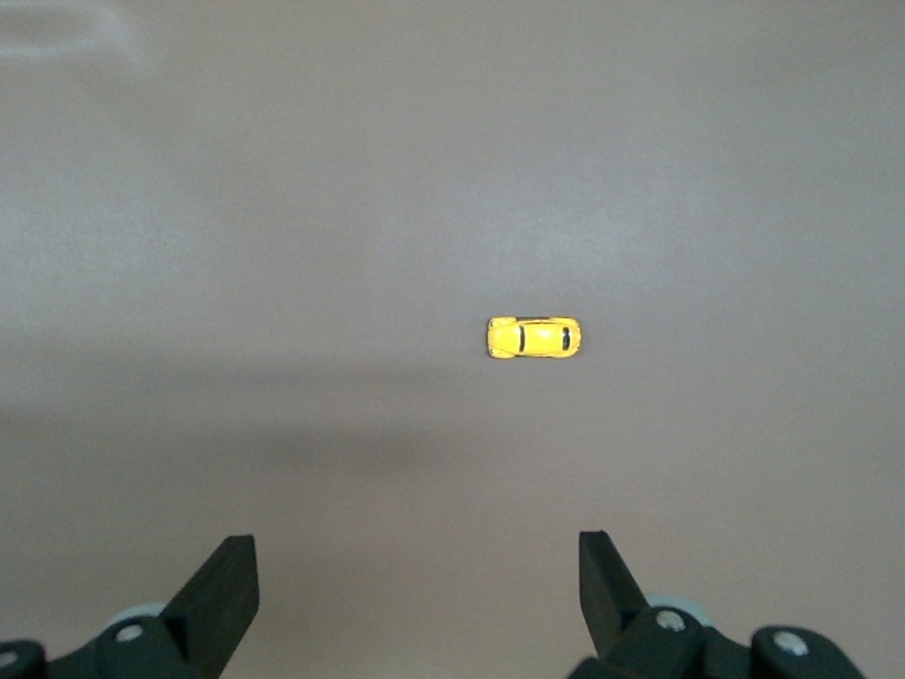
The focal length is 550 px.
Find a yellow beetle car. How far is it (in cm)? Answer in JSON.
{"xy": [514, 335], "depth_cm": 61.4}
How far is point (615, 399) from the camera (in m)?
0.654
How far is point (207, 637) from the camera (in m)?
0.122
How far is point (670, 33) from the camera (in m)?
0.616
